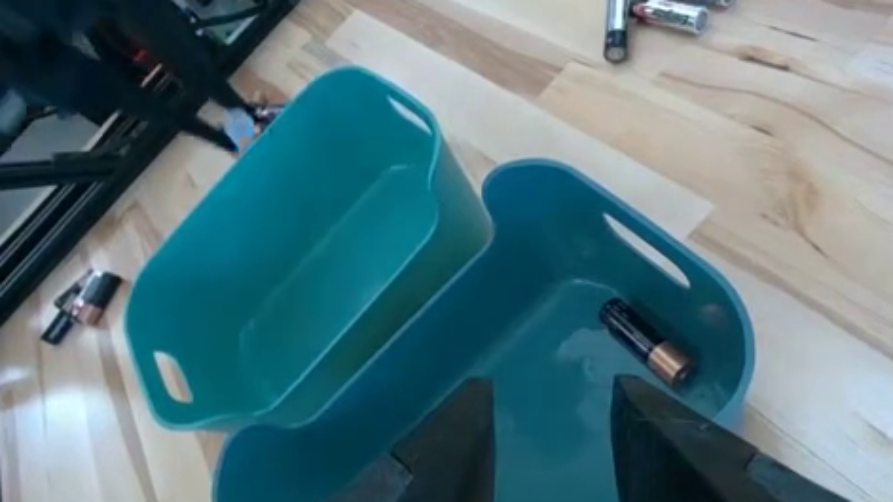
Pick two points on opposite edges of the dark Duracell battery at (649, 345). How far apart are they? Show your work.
Physical size ≈ 5.0 cm
Endpoints: (602, 306), (685, 376)
Apparent size = √((685 − 602)² + (376 − 306)²) = 109 px
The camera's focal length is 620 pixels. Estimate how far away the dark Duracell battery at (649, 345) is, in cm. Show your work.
Depth = focal length × physical size ÷ apparent size = 620 × 5.0 ÷ 109 = 28.4 cm
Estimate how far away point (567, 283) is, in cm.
30.6
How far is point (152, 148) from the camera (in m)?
0.625
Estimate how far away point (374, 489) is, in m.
0.066
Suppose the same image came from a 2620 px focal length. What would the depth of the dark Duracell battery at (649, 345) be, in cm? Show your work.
Depth = focal length × physical size ÷ apparent size = 2620 × 5.0 ÷ 109 = 120.2 cm
